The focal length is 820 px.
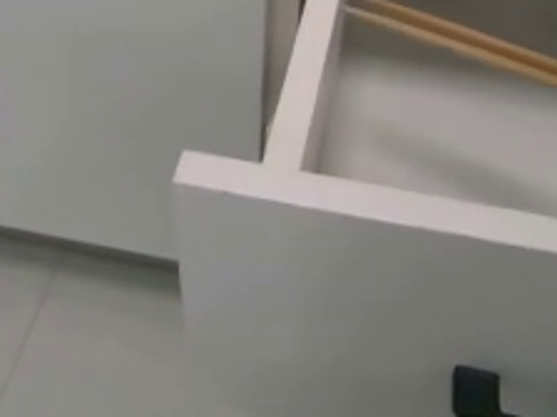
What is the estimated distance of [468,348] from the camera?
381 millimetres

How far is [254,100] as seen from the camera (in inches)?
23.57

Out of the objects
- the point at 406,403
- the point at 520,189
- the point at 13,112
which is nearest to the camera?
the point at 406,403

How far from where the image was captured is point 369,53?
0.620m

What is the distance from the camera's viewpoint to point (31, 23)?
582 millimetres

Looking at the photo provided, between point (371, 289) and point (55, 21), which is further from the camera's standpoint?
point (55, 21)

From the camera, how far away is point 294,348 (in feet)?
1.351

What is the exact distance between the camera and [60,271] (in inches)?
35.25

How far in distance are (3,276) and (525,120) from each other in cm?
58.1

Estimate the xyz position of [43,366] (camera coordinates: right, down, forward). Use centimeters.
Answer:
(-24.0, 15.9, 83.8)

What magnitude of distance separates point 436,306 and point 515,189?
22.2 centimetres

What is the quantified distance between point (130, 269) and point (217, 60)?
1.266 ft

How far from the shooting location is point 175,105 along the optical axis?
2.026 feet

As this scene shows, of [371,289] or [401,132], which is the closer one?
[371,289]

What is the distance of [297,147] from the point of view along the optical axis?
1.276 ft

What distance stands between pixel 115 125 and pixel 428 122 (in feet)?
0.810

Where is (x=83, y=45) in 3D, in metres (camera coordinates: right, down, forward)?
(-0.144, -0.120, 0.589)

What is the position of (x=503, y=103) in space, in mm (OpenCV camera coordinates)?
(163, -78, 598)

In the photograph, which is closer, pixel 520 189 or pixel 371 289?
pixel 371 289

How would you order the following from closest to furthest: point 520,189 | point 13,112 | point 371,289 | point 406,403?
point 371,289
point 406,403
point 520,189
point 13,112

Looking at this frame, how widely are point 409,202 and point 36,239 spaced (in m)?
0.674

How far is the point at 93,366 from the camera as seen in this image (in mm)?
839

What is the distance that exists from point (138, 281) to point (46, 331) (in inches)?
4.25
